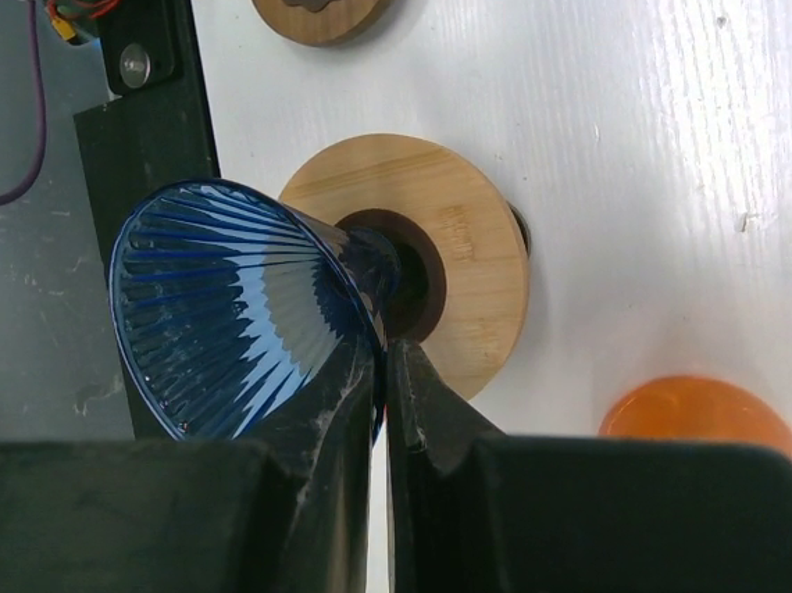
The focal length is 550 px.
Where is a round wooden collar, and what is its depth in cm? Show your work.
Location: (405, 175)
Endpoints: (341, 142), (517, 336)
Apparent size = sqrt((517 - 341)^2 + (336 - 142)^2) = 262 px
Real size: about 10.5 cm
Depth = focal length * real size / apparent size = 550 * 10.5 / 262 = 22.0 cm
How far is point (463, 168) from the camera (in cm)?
20.4
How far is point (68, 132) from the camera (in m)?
0.440
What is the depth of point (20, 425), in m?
0.535
